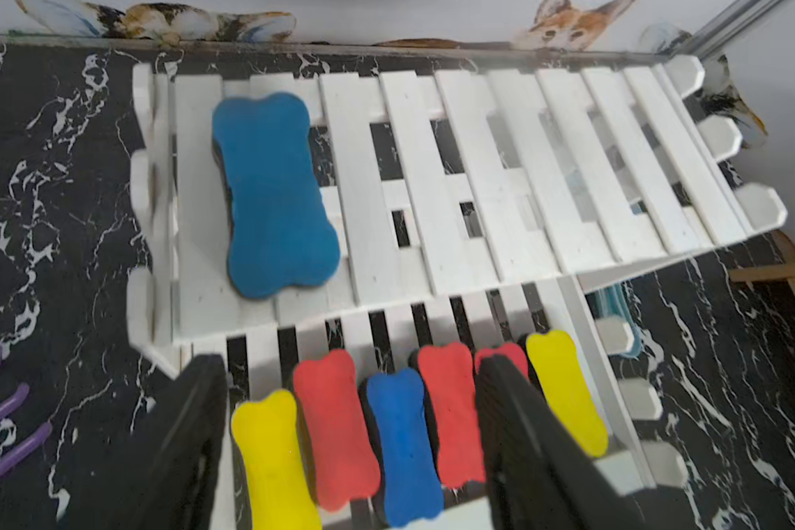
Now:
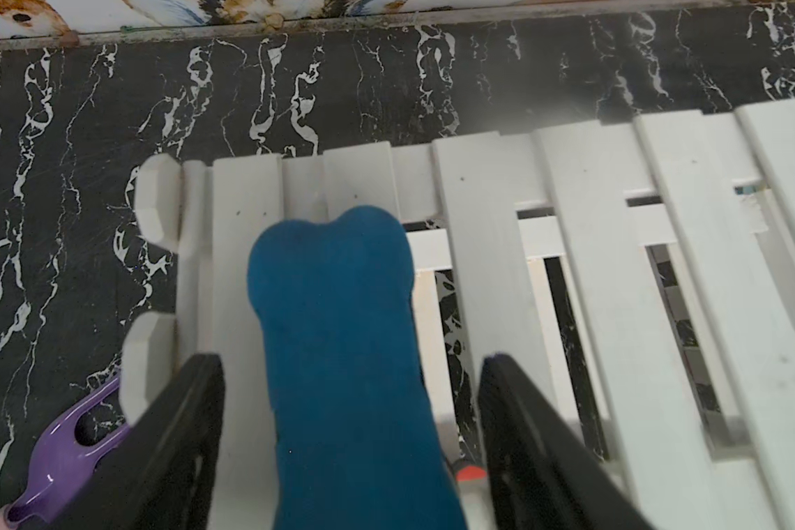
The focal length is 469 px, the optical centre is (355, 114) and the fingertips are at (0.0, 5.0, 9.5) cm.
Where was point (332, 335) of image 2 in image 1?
[261, 151]
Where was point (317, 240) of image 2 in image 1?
[254, 107]
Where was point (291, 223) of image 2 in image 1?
[237, 99]
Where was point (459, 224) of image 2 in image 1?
[335, 126]
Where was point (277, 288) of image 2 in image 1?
[229, 129]
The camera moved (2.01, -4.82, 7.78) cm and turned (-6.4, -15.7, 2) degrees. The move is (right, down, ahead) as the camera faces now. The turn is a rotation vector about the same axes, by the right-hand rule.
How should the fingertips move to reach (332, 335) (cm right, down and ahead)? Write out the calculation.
Same point in image 1: (261, 151)
Lens distortion: small
Corrected for the turn = (261, 151) rotated by (6.4, 15.7, -2) degrees = (391, 99)
Parallax in y = 99 − 335 = -236 px
Pixels from centre = 99 − 114 = -15 px
Depth = (focal length × move down − pixels from centre × move ahead) / parallax = (469 × (-4.82) − (-15) × 7.78) / (-236) = (-2260.58 − (-116.7)) / (-236) = -2143.88 / (-236) = 9.1 cm
Right of the camera ≈ -0.4 cm
Down from the camera ≈ 4.0 cm
Offset = (right, down, depth) − fingertips = (-0.4, 4.0, 9.1) − (0.0, 5.0, 9.5) = (-0.4, -1.0, -0.4) cm
Between the fingers? maybe
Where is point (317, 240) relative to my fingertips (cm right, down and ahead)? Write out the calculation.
Same point in image 1: (254, 107)
Lens distortion: small
Corrected for the turn = (254, 107) rotated by (6.4, 15.7, -2) degrees = (383, 56)
Parallax in y = 56 − 240 = -184 px
Pixels from centre = 56 − 114 = -58 px
Depth = (focal length × move down − pixels from centre × move ahead) / parallax = (469 × (-4.82) − (-58) × 7.78) / (-184) = (-2260.58 − (-451.24)) / (-184) = -1809.34 / (-184) = 9.8 cm
Right of the camera = (x − centre x) × depth / focal length = (317 − 355) × 9.8 / 469 = -0.8 cm
Down from the camera = (y − centre y) × depth / focal length = (240 − 114) × 9.8 / 469 = 2.6 cm
Offset = (right, down, depth) − fingertips = (-0.8, 2.6, 9.8) − (0.0, 5.0, 9.5) = (-0.8, -2.4, 0.3) cm
Between the fingers? no
